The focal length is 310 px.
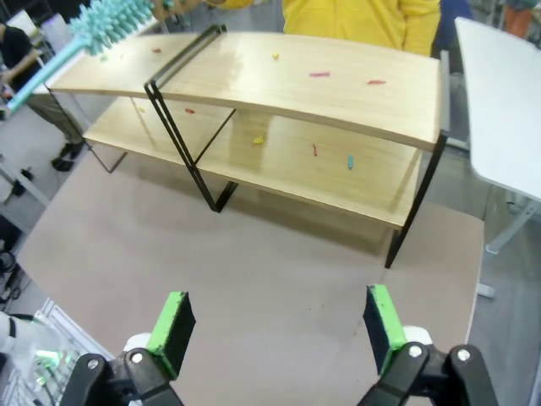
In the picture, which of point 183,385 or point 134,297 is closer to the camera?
point 183,385

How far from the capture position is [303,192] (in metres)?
0.502

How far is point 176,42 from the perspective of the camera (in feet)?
1.675

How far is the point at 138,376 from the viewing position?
76 mm

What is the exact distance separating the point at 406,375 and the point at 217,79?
0.422 metres

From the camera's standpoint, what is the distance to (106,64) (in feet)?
1.728

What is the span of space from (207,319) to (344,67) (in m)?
0.494

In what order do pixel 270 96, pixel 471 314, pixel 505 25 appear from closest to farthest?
pixel 270 96 < pixel 471 314 < pixel 505 25

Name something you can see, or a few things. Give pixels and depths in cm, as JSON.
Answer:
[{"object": "shelves", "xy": [279, 80], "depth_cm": 38.2}]

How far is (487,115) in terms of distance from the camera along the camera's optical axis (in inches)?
27.27

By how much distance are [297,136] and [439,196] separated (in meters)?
0.974

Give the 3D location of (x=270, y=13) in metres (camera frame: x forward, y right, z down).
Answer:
(2.448, -0.041, -1.812)

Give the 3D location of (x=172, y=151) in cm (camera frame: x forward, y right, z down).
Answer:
(60.1, -21.1, -11.8)

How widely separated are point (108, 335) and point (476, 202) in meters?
1.466

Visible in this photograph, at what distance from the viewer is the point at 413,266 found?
1.808ft

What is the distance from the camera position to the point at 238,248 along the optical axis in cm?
63.2

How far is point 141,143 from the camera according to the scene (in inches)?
25.01
